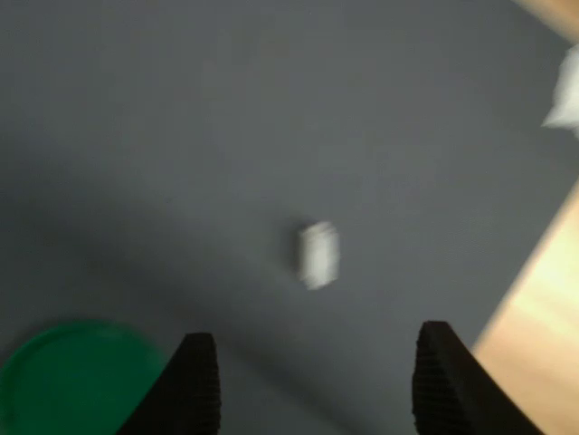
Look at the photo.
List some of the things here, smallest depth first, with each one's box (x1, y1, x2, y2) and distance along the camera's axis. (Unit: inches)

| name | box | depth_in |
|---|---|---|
| small white block | [299, 222, 339, 290] | 10.4 |
| green round lid | [0, 322, 166, 435] | 10.7 |

